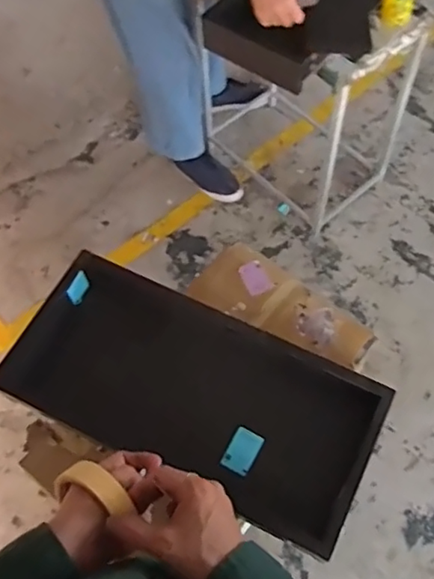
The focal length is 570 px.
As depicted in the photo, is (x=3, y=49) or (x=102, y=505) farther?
(x=3, y=49)

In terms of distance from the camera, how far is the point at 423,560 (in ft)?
4.28

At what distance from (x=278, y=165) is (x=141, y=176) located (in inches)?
17.89

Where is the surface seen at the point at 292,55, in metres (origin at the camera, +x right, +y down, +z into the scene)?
(0.153, -0.467, 1.149)

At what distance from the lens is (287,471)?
0.80 m

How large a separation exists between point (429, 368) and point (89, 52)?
1.57m

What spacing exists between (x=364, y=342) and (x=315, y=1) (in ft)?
2.30

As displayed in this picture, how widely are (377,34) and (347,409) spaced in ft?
2.89

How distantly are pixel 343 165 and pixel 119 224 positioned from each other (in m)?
0.76

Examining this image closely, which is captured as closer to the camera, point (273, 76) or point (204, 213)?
point (273, 76)

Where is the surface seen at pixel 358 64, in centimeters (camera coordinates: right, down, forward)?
(30.0, -47.3, 120.0)

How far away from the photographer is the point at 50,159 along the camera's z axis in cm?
192.7

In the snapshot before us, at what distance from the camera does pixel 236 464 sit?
82.2 cm

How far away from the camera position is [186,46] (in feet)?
4.93

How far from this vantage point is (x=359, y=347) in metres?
0.89

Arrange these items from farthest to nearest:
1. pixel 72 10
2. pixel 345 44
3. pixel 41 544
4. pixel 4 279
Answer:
pixel 72 10 > pixel 4 279 > pixel 345 44 > pixel 41 544

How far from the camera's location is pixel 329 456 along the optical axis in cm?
77.5

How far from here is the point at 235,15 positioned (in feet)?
3.93

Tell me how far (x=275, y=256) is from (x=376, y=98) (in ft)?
2.42

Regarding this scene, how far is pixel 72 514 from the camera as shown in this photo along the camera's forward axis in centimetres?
44.9

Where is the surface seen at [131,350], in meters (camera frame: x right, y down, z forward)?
(-0.132, 0.096, 0.900)

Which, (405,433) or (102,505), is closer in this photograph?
(102,505)

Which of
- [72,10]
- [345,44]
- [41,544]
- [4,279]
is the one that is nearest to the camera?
[41,544]
